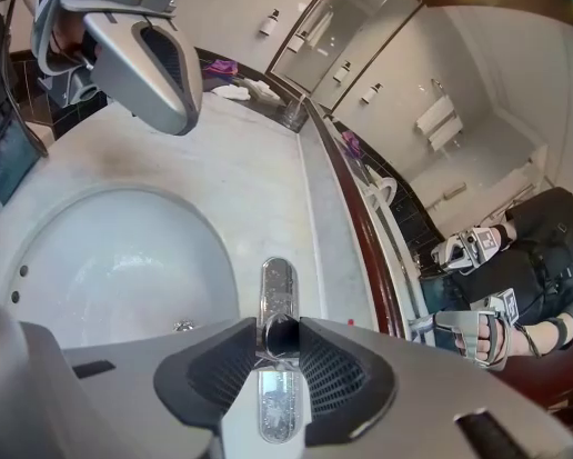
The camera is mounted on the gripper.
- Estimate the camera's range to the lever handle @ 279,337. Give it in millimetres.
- 99mm.
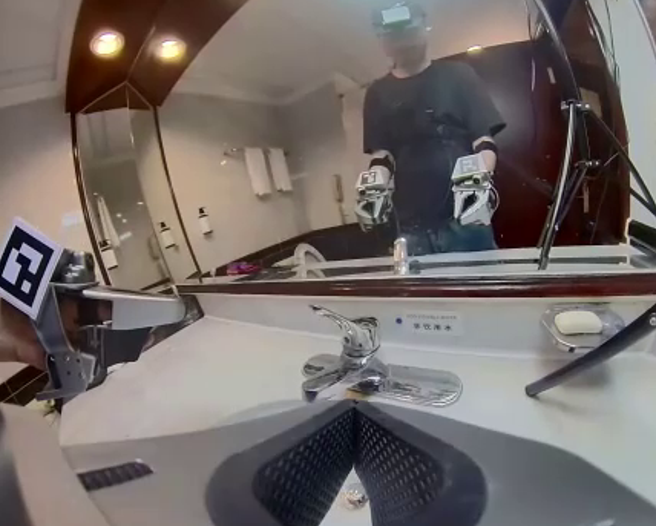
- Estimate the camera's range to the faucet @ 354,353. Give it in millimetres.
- 288mm.
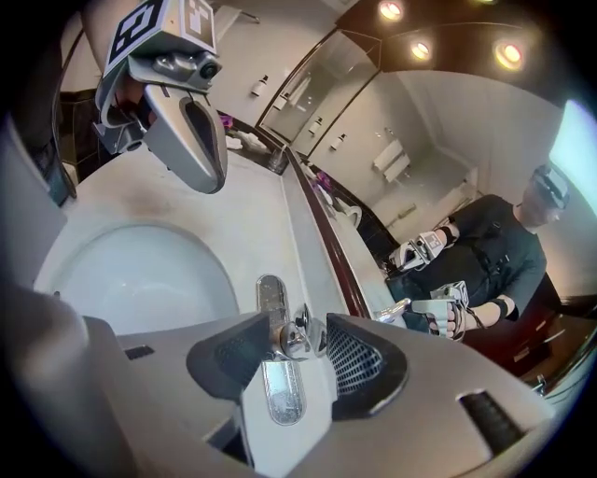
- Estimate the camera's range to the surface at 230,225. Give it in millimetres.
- 321mm.
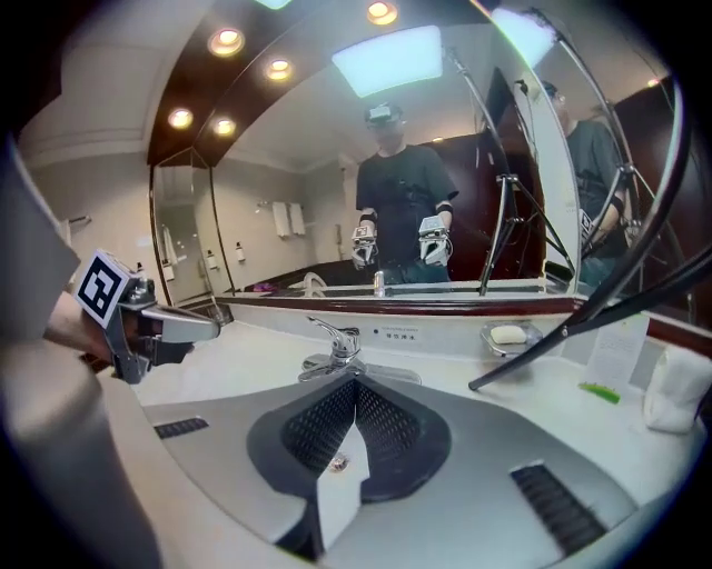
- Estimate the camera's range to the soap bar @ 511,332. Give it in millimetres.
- 209mm.
